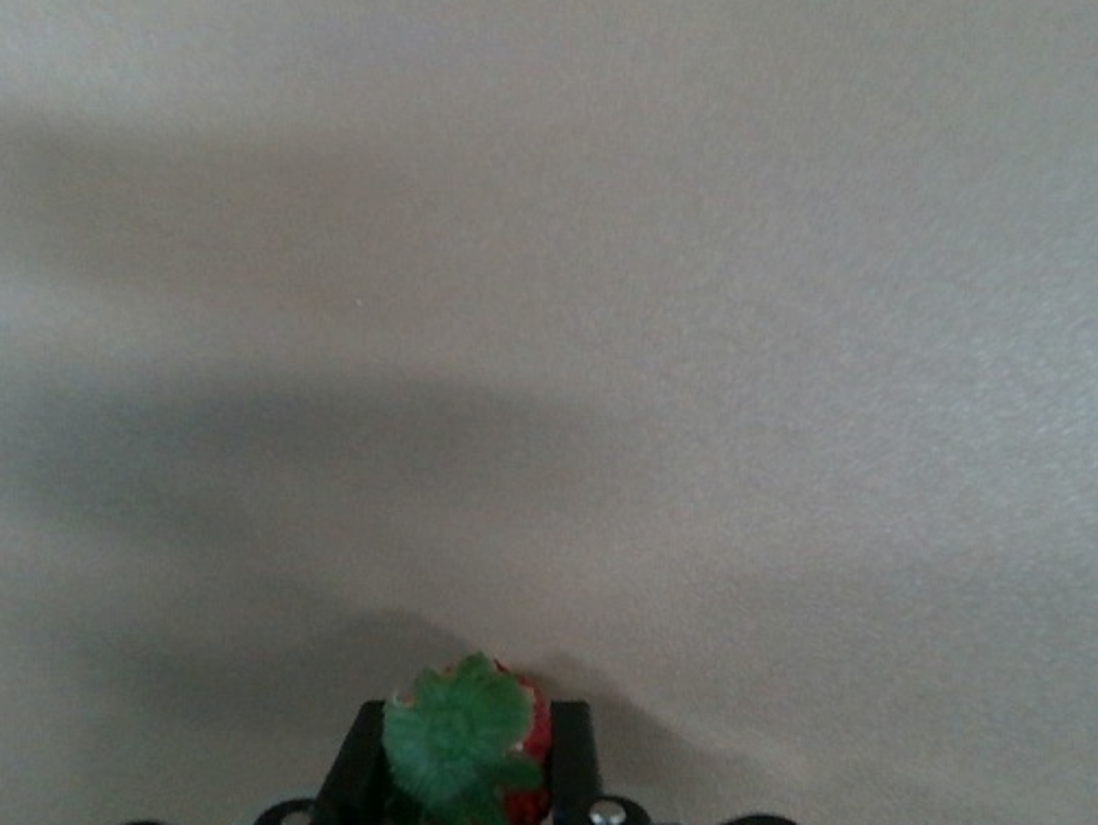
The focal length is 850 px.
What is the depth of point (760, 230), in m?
0.161
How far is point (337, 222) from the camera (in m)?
0.175
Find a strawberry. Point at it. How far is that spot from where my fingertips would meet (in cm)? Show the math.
Where the fingertips would meet: at (474, 745), depth ≈ 16.4 cm
Strawberry: at (466, 760), depth ≈ 13.1 cm
Ahead = object depth - fingertip depth = 13.1 - 16.4 = -3.3 cm
Right of the fingertips ≈ 0.1 cm
Down from the fingertips ≈ -0.9 cm
Total distance = √(ahead² + right² + down²) = √((-3.3)² + 0.1² + (-0.9)²) = 3.4 cm
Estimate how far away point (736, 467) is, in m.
0.163
